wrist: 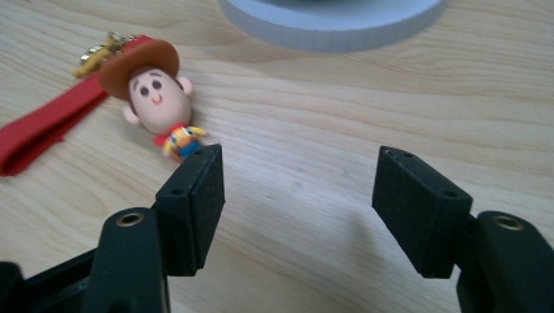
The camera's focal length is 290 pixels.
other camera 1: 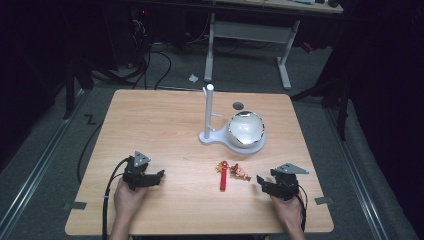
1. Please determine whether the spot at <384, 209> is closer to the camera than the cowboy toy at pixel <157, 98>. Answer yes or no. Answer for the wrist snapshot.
Yes.
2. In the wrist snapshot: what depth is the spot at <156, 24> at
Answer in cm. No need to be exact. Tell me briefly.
About 20 cm from the camera.
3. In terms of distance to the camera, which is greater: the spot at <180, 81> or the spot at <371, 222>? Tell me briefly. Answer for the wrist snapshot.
Farther: the spot at <180, 81>
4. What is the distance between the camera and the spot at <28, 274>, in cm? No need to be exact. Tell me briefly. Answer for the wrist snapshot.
It's about 12 cm away.
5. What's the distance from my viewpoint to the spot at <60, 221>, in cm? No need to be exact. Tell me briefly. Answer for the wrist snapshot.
About 13 cm from the camera.
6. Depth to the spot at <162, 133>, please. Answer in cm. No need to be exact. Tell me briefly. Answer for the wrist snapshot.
Somewhere near 13 cm.
